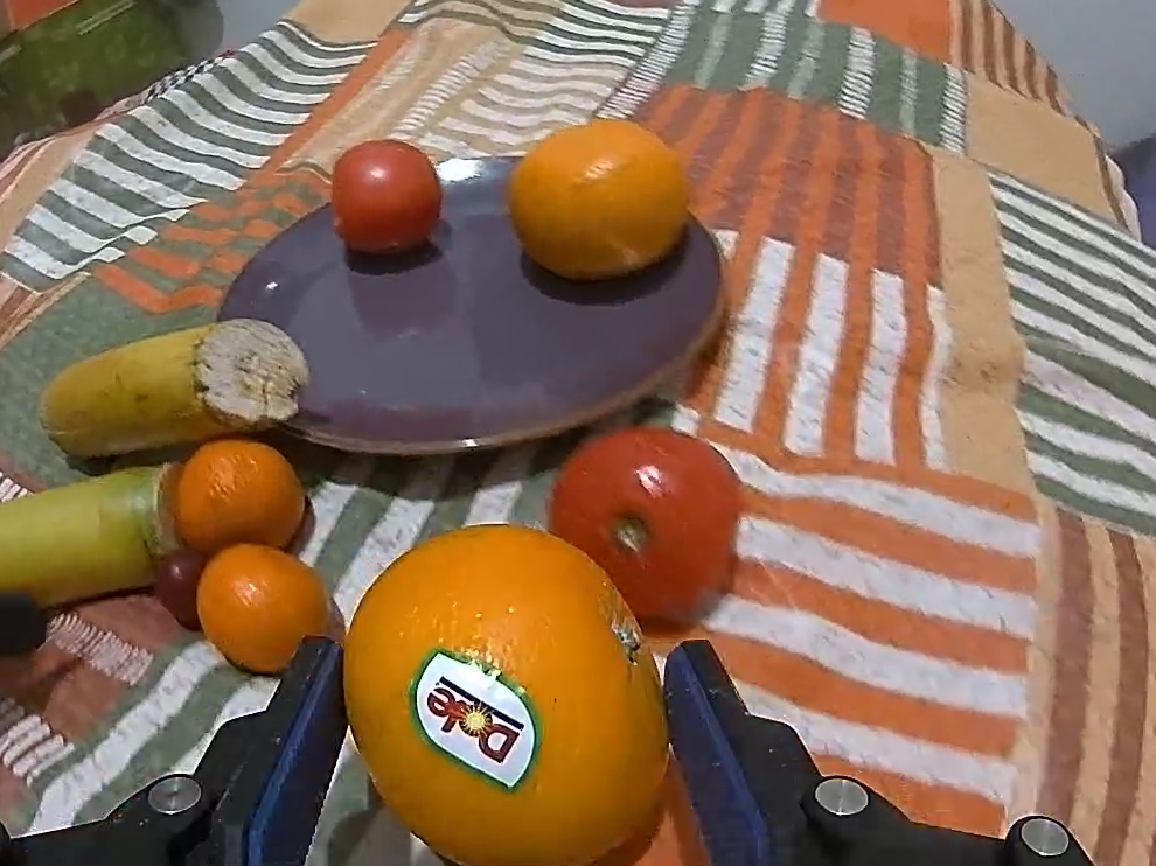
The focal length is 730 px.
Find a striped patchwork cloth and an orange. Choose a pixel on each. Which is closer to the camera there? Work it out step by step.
Striped patchwork cloth: at (1024, 580), depth ≈ 16.7 cm
Orange: at (506, 711), depth ≈ 9.6 cm
Comparison: 9.6 < 16.7
Closer to the camera: orange
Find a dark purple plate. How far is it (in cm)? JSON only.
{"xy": [453, 342], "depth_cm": 25.4}
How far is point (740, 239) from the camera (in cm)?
27.1
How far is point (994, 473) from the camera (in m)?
0.19
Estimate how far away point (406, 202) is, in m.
0.27
